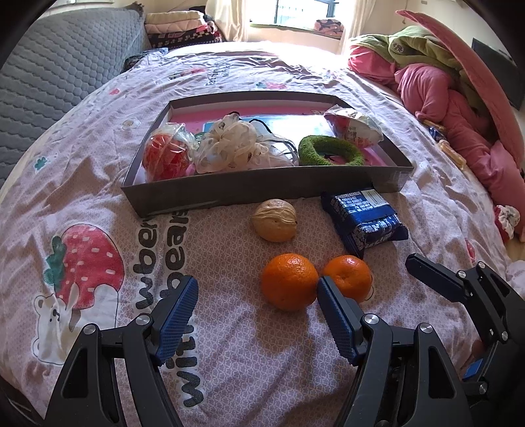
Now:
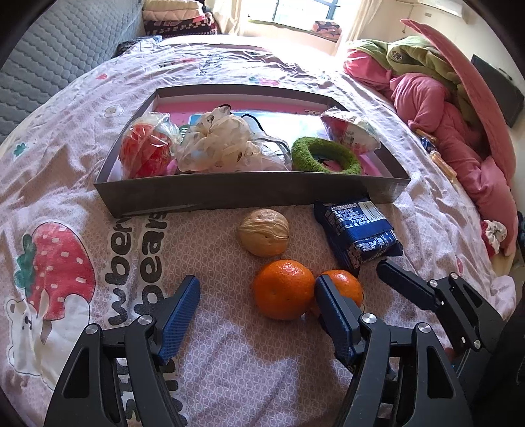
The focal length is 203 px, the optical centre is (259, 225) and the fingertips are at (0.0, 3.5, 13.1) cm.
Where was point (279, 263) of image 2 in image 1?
[284, 257]
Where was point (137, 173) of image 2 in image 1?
[160, 176]
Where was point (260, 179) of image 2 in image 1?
[269, 175]
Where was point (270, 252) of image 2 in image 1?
[281, 236]
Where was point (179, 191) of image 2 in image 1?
[199, 190]
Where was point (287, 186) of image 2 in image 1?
[294, 180]
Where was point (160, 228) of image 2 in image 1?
[183, 223]
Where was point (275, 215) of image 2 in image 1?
[283, 203]
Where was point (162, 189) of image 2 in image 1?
[183, 189]
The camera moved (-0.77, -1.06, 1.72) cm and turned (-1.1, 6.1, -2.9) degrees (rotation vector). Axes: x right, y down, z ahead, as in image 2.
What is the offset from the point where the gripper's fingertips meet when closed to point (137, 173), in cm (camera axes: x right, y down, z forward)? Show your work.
In image 1: (160, 176)
Lens distortion: too large to triangulate
Depth: about 13.0 cm
Right of the camera: about -9.3 cm
Down from the camera: about -4.0 cm
Offset = (right, down, depth) - fingertips = (-9.3, -4.0, 13.0) - (0.0, 3.5, 13.1) = (-9.3, -7.5, -0.1) cm
Would the fingertips close on that exact spot? no
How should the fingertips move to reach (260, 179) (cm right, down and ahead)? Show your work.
In image 1: (269, 175)
Lens distortion: small
With the camera's turn undone = (269, 175) rotated by (1.1, -6.1, 2.9) degrees = (250, 171)
Shift in x = 250 - 260 = -10 px
Pixels from centre = 250 - 259 = -9 px
Depth = (focal length * move right - pixels from centre * move ahead) / shift = (203 * (-0.77) - (-9) * 1.72) / (-10) = (-156.31 - (-15.48)) / (-10) = -140.83 / (-10) = 14.1 cm
Right of the camera = (x - centre x) * depth / focal length = (260 - 259) * 14.1 / 203 = 0.1 cm
Down from the camera = (y - centre y) * depth / focal length = (179 - 225) * 14.1 / 203 = -3.2 cm
Offset = (right, down, depth) - fingertips = (0.1, -3.2, 14.1) - (0.0, 3.5, 13.1) = (0.1, -6.7, 1.0) cm
Would the fingertips close on that exact spot? no
